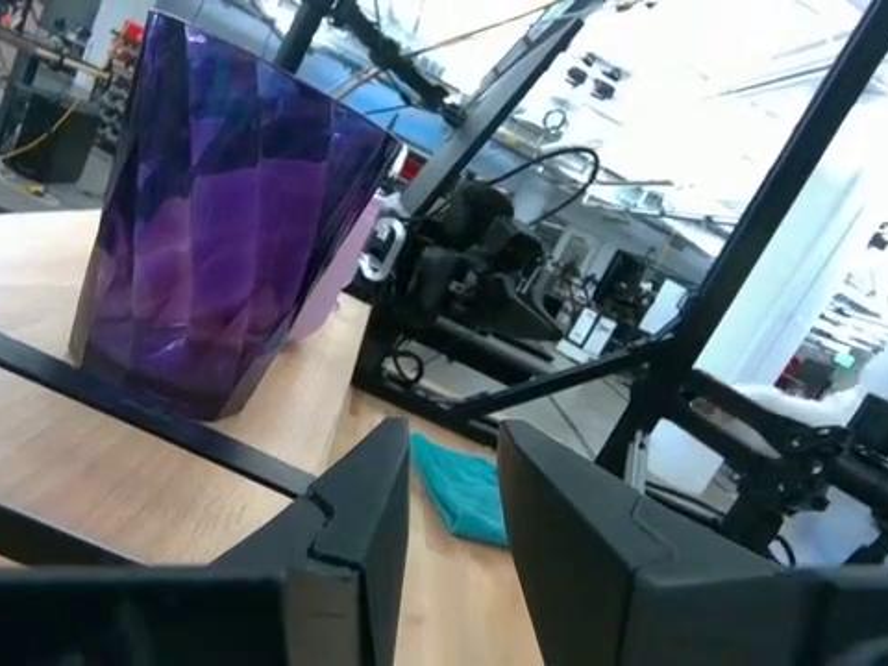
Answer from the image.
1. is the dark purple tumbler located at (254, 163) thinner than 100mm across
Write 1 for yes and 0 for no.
1
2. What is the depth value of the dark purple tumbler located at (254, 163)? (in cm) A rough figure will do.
Roughly 17cm.
